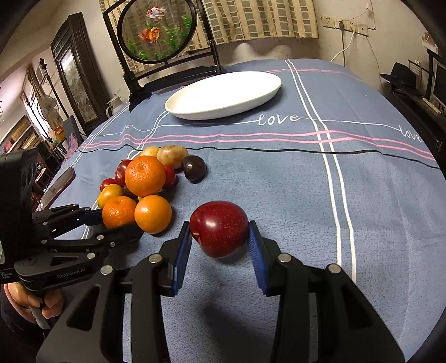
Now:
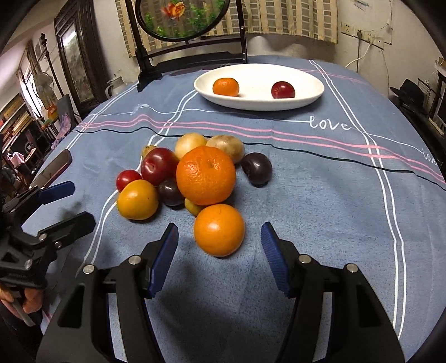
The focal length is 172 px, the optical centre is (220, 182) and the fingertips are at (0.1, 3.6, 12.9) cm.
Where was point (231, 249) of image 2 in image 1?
[156, 227]
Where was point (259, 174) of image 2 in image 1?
[192, 172]
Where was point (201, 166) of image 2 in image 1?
[135, 169]
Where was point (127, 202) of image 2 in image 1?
[103, 200]
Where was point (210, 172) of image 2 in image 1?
[140, 172]
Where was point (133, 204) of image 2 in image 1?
[106, 200]
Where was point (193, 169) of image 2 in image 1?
[130, 171]
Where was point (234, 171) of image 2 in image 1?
[161, 171]
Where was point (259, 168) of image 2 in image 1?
[191, 167]
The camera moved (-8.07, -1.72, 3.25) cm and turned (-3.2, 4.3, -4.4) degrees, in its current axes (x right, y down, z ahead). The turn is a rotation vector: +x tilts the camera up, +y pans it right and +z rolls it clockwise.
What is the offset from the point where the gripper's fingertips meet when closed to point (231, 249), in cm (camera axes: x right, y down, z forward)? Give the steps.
Match in image 1: (156, 227)
Lens distortion: too large to triangulate
Depth ≈ 11.0 cm
Right of the camera ≈ 0.7 cm
Down from the camera ≈ 4.6 cm
From the fingertips = (right, down, depth) - fingertips = (0.7, 4.6, 11.0) - (0.1, 3.6, 12.9) = (0.6, 1.0, -1.9) cm
Between the fingers? yes
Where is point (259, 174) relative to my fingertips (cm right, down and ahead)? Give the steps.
Match in image 1: (192, 172)
Lens distortion: small
With the camera's turn undone = (192, 172) rotated by (3.2, -4.3, 4.4) degrees = (180, 159)
Shift in x = 180 - 259 = -79 px
Pixels from centre = 180 - 220 = -40 px
Depth = (focal length × move right - pixels from centre × move ahead) / shift = (172 × (-8.07) - (-40) × 3.25) / (-79) = (-1388.04 - (-130)) / (-79) = -1258.04 / (-79) = 15.9 cm
Right of the camera = (x - centre x) × depth / focal length = (259 - 220) × 15.9 / 172 = 3.6 cm
Down from the camera = (y - centre y) × depth / focal length = (174 - 182) × 15.9 / 172 = -0.7 cm
From the fingertips = (right, down, depth) - fingertips = (3.6, -0.7, 15.9) - (0.1, 3.6, 12.9) = (3.5, -4.3, 3.0) cm
Between the fingers? no
